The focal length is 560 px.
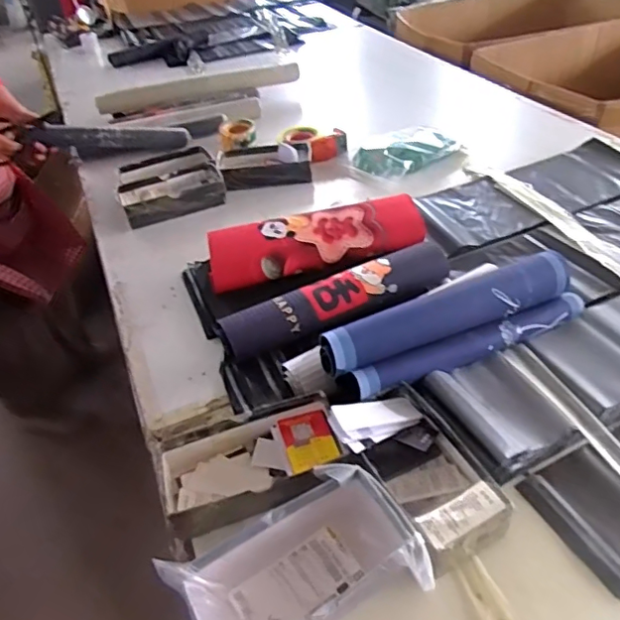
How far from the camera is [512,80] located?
1.739 metres

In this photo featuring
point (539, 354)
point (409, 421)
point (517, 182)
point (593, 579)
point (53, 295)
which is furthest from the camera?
point (53, 295)

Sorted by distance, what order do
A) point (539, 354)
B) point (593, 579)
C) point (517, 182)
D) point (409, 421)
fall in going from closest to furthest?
point (593, 579) → point (409, 421) → point (539, 354) → point (517, 182)

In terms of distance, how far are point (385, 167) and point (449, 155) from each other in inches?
6.46

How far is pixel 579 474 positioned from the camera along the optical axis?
0.659 metres

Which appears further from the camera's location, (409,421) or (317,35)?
(317,35)

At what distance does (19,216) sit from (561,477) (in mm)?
1390

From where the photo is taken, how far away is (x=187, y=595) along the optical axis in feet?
1.834

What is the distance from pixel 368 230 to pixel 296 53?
1.321 m

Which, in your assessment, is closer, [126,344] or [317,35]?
[126,344]

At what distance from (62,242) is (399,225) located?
1029 millimetres

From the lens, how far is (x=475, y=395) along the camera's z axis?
0.735 meters

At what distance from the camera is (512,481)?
2.160 feet

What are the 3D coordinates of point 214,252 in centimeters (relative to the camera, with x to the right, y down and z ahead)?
(-16.2, -9.8, 96.6)

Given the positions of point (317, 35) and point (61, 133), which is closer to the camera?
point (61, 133)

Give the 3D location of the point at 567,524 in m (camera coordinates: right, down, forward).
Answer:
(0.288, 0.239, 0.619)

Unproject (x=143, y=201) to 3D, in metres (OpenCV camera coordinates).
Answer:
(-0.341, -0.222, 1.169)

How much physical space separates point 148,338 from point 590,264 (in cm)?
75.6

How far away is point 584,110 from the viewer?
1.525m

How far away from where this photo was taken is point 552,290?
81.5cm

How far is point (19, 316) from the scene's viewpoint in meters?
1.617

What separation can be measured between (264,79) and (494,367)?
125.3 centimetres

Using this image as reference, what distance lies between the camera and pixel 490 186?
1.179 metres
